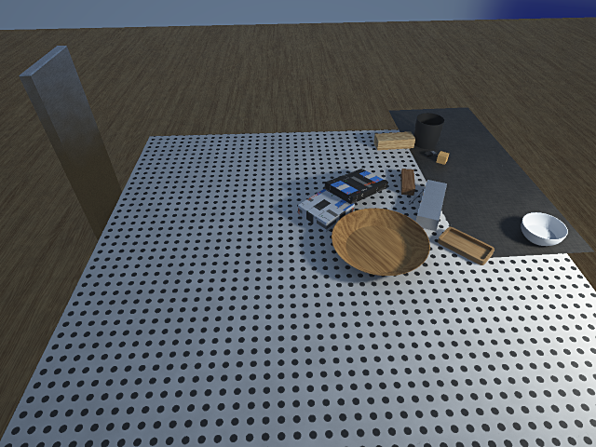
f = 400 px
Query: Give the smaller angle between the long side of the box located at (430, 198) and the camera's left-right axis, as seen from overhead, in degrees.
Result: 68
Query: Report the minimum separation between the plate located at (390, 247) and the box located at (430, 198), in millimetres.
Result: 14
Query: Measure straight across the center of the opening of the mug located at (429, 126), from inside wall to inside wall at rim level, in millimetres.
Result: 73
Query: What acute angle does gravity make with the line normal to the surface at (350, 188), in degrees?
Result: 11
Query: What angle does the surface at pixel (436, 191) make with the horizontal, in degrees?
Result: 0
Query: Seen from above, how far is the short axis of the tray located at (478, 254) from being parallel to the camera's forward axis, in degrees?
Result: 43
